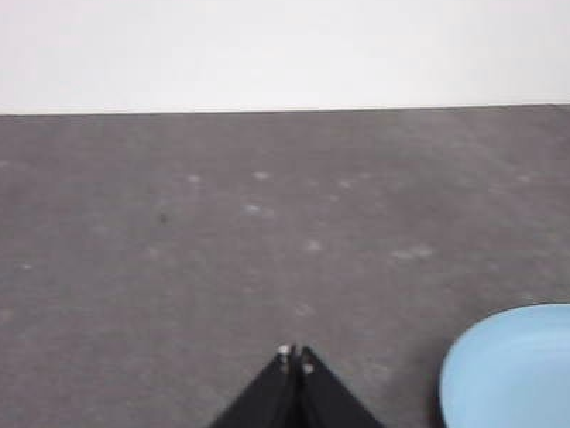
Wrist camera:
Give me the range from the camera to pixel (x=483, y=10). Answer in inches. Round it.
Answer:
32in
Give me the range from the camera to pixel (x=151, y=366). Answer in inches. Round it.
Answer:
15in
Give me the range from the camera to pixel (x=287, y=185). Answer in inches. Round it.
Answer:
24in
